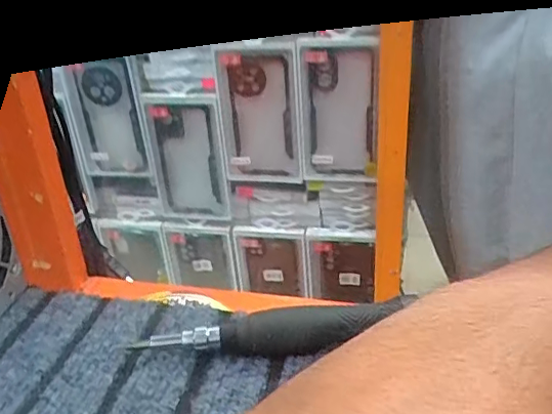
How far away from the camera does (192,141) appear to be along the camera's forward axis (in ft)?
2.646

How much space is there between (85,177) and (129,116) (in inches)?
5.36

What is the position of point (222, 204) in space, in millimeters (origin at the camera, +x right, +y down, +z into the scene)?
(-78, -4, 853)

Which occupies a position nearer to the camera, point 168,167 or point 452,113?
point 452,113

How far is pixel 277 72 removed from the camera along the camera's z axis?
2.377 ft

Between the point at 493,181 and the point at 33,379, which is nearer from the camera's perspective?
the point at 33,379

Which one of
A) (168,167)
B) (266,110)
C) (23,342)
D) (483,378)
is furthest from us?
(168,167)

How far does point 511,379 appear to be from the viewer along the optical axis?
120 mm

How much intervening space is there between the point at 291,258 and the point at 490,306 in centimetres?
74.4

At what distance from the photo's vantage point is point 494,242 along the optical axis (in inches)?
32.37

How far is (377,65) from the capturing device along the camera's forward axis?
2.276ft

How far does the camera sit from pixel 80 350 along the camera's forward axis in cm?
29.4

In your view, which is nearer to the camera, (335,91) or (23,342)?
(23,342)

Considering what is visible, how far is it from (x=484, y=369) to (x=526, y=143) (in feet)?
2.066

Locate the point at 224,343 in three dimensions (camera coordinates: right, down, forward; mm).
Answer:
(-25, 66, 282)

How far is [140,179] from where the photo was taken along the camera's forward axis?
0.860 metres

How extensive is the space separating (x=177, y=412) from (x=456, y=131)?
60.5cm

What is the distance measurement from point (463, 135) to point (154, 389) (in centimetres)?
58.3

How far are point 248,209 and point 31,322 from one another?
562mm

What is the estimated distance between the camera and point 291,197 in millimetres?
844

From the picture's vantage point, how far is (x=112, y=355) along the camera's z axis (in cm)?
28.9

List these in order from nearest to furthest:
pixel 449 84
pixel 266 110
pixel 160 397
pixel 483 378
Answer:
pixel 483 378, pixel 160 397, pixel 449 84, pixel 266 110

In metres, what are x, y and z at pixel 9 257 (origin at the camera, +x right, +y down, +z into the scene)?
(-0.148, 0.028, 0.326)
